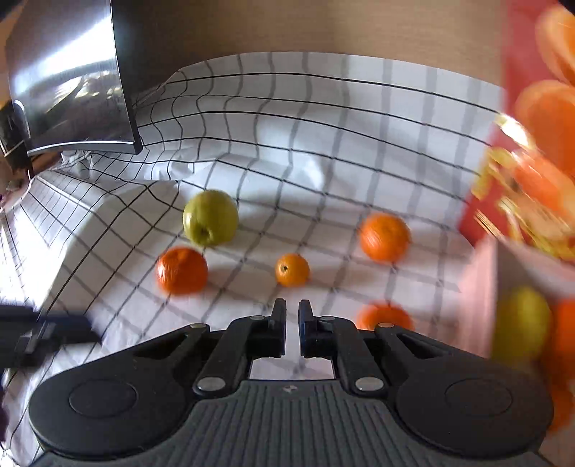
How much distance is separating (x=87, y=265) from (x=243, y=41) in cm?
33.9

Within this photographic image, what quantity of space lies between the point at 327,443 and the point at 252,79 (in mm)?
365

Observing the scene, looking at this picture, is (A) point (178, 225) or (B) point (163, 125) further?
(B) point (163, 125)

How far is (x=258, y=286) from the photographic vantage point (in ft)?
0.794

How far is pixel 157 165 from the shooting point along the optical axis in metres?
0.364

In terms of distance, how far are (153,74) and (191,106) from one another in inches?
5.01

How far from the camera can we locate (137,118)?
1.158 ft

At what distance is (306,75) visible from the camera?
0.884 feet

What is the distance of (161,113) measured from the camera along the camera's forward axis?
333mm

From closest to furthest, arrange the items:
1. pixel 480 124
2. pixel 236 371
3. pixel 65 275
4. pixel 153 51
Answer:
1. pixel 236 371
2. pixel 480 124
3. pixel 65 275
4. pixel 153 51

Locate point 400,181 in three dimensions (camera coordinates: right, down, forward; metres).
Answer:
(0.115, -0.062, 0.256)

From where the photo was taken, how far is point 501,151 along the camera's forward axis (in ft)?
0.560

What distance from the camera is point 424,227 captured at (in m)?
0.265

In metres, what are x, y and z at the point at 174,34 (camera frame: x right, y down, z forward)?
(-0.169, -0.304, 0.278)

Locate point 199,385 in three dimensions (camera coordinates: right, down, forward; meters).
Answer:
(-0.021, 0.034, 0.053)

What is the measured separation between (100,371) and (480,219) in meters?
0.302

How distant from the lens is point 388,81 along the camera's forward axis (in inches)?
9.10

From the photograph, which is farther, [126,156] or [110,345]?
[126,156]

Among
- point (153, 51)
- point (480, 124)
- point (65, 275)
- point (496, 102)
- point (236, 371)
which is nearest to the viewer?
point (236, 371)

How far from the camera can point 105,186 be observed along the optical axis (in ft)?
1.031

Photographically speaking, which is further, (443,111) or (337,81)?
(337,81)

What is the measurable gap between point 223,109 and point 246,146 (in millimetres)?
57

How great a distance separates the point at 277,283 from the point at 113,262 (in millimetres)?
206
